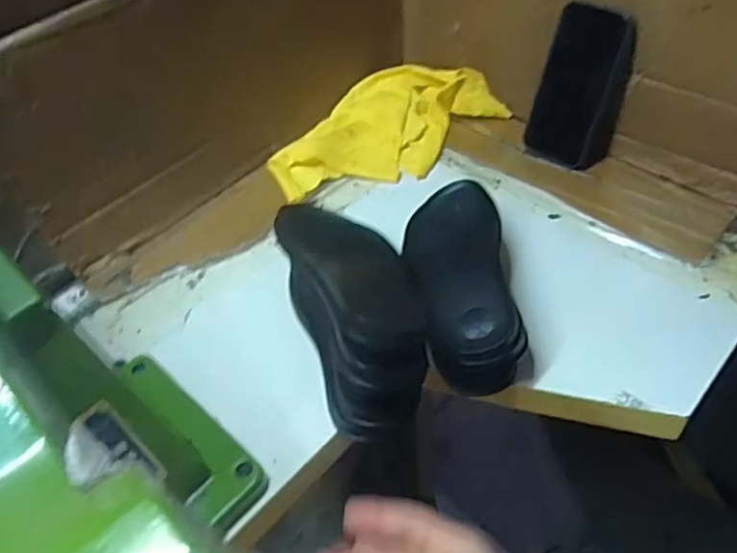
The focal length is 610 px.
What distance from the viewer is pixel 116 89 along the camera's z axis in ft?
2.006

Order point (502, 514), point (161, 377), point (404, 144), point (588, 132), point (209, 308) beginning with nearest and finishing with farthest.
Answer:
point (161, 377), point (209, 308), point (588, 132), point (404, 144), point (502, 514)

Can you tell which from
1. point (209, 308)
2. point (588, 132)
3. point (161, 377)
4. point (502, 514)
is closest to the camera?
point (161, 377)

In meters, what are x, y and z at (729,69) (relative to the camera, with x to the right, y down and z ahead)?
(0.351, -0.201, 0.595)

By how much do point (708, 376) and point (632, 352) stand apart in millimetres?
61

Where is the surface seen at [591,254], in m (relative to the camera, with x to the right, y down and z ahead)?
(0.226, -0.023, 0.620)

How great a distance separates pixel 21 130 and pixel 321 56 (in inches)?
14.58

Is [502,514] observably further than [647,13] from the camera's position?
Yes

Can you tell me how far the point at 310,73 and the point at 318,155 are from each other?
115mm

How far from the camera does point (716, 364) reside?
0.518 m

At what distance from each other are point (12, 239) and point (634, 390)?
0.590 m

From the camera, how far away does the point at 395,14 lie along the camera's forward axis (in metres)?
0.831

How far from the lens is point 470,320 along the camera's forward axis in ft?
1.630

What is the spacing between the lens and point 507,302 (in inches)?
19.77

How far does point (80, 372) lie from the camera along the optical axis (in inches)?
15.57

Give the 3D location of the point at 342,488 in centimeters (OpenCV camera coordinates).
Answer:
(-4.3, 35.8, 102.8)

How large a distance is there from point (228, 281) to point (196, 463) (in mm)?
226

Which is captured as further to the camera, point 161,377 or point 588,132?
point 588,132

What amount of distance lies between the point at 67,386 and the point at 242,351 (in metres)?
0.202

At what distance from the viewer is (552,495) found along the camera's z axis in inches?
48.03

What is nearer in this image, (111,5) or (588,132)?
(111,5)

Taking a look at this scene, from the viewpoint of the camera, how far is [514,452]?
1.241 metres

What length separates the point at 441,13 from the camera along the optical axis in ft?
2.643
